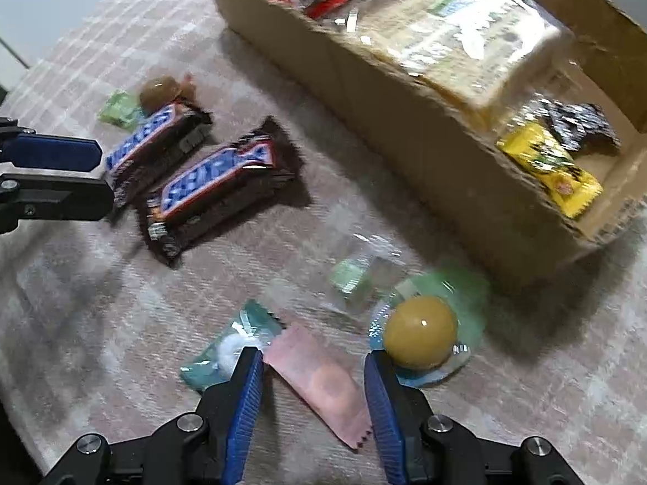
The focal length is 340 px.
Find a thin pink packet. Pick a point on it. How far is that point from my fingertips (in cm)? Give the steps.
Where the fingertips would meet: at (312, 366), depth ~ 12.9 cm
Thin pink packet: at (297, 355), depth ~ 12.3 cm
Forward = object depth - fingertip depth = 12.3 - 12.9 = -0.6 cm
Right of the fingertips ~ -0.6 cm
Down from the fingertips ~ -0.6 cm
Distance = sqrt(forward**2 + right**2 + down**2) = sqrt((-0.6)**2 + (-0.6)**2 + (-0.6)**2) = 1.0 cm
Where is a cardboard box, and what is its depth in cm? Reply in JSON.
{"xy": [503, 215], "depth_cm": 8.8}
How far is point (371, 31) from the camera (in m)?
0.12
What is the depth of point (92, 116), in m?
0.20
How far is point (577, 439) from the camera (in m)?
0.10
